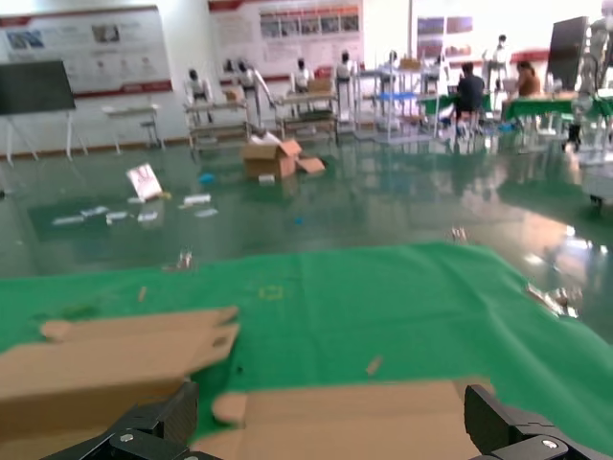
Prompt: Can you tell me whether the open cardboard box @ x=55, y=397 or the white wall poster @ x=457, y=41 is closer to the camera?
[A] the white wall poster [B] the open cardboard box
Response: [B] the open cardboard box

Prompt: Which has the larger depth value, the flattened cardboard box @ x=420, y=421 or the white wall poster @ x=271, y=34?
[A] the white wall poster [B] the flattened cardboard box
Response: [A] the white wall poster

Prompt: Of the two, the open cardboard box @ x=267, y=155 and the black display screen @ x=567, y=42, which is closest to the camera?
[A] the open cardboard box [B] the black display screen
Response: [A] the open cardboard box

